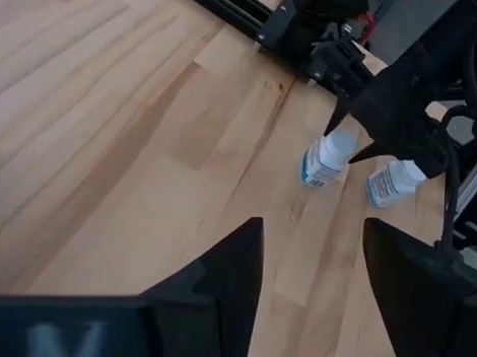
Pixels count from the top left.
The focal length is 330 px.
Operator: Check whether the width of the white bottle seen at (x=327, y=157) is under 3 cm. Answer yes or no.
Robot: No.
Operator: How big is the white bottle seen at (x=327, y=157) along its longest side? Round it.
Robot: Looks like 9 cm.
